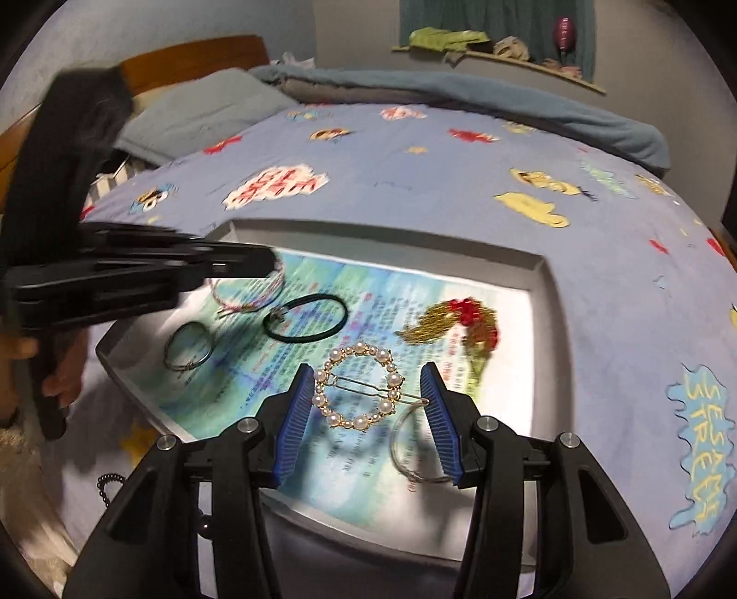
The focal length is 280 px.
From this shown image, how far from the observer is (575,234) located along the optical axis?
0.252 m

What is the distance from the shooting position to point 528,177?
37.0 centimetres

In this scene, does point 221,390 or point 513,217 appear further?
point 513,217

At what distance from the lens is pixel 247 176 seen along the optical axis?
0.431 metres

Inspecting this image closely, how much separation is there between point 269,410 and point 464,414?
6.4 centimetres

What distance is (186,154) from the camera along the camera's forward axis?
0.589 meters

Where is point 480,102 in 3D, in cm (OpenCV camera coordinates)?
(41.4, -71.7, 76.5)

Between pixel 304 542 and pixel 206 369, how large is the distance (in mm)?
128

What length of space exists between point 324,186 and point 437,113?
2.227 feet

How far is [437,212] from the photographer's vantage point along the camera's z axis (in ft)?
0.951

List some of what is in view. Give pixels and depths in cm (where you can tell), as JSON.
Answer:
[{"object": "black hair tie", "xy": [304, 317]}, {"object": "pearl hair clip", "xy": [359, 392], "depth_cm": 15.2}, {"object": "grey tray", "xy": [547, 295], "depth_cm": 15.6}, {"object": "bed", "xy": [460, 175], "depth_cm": 37.0}]

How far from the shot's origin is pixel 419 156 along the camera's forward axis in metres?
0.440

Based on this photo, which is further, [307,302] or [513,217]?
[513,217]

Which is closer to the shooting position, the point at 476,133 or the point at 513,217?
the point at 513,217

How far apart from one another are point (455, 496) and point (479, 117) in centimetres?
101.6

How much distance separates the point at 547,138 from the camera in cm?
61.0

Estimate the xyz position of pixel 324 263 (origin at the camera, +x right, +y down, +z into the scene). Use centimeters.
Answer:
(-3.5, -3.3, 23.9)

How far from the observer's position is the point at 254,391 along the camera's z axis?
15.6 cm
